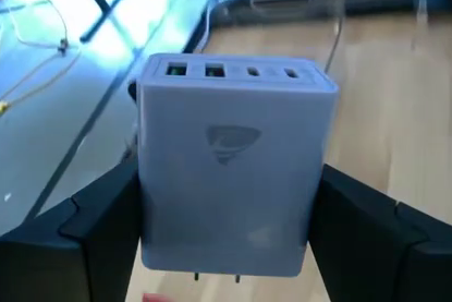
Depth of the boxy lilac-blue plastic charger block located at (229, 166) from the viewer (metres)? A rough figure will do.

0.09

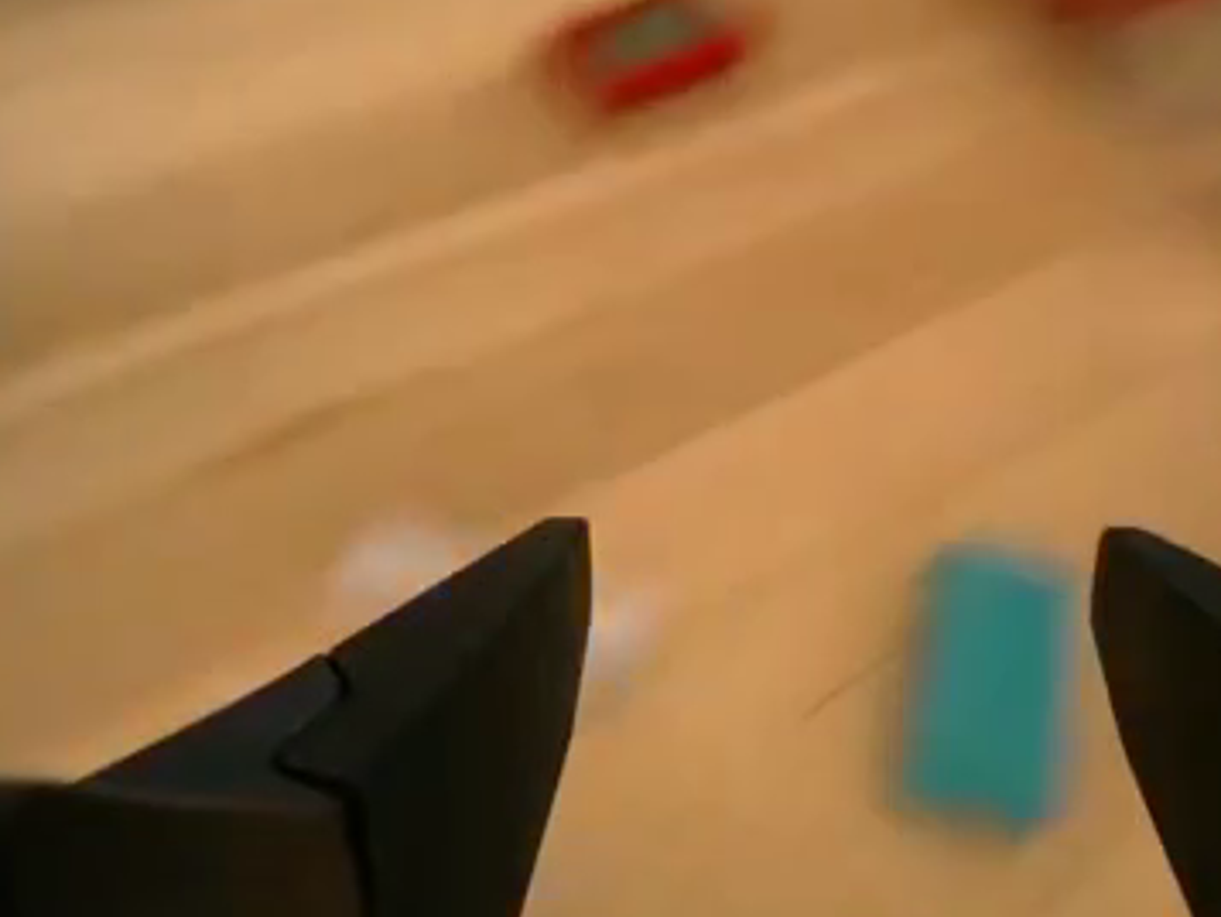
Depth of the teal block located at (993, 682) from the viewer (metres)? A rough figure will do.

0.26

